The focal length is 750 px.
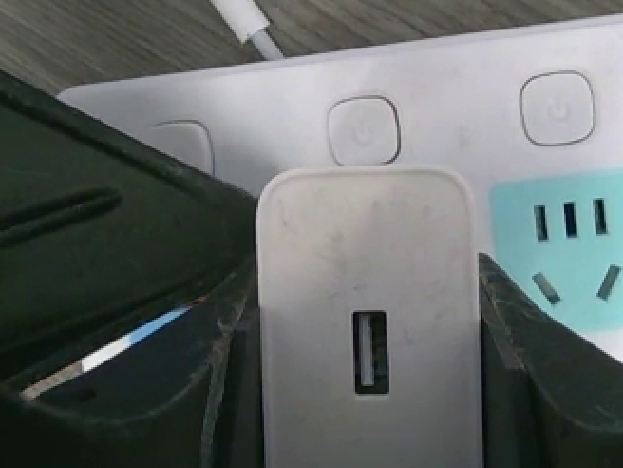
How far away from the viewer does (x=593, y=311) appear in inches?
6.09

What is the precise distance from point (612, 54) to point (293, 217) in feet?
0.272

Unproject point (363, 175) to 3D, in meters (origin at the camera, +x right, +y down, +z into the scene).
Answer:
(0.008, -0.009, 0.109)

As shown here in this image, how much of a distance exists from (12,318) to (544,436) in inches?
3.67

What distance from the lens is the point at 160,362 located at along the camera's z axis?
0.297 feet

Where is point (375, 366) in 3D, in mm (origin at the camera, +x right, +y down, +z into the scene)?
(9, 19, 108)

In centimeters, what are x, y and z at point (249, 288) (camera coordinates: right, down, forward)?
(-0.9, 0.8, 12.1)

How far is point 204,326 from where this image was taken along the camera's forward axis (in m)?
0.103

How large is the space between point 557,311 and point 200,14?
0.386ft

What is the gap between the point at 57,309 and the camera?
13.4 centimetres

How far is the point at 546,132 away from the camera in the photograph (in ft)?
0.497

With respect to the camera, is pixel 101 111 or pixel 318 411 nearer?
pixel 318 411

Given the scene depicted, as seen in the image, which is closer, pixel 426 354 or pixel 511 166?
pixel 426 354

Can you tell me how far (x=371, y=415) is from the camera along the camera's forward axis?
0.107m

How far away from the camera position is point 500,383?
9.1 cm

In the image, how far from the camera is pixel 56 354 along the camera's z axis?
5.06 inches

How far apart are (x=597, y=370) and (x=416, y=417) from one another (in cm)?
3.1

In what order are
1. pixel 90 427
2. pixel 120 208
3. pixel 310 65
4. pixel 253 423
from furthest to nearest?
pixel 310 65, pixel 120 208, pixel 253 423, pixel 90 427

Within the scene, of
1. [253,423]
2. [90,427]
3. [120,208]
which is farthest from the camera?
[120,208]

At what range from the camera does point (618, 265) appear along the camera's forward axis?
0.152 m

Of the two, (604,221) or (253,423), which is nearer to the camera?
(253,423)

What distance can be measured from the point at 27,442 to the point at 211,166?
122 millimetres

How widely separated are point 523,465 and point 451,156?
89 millimetres
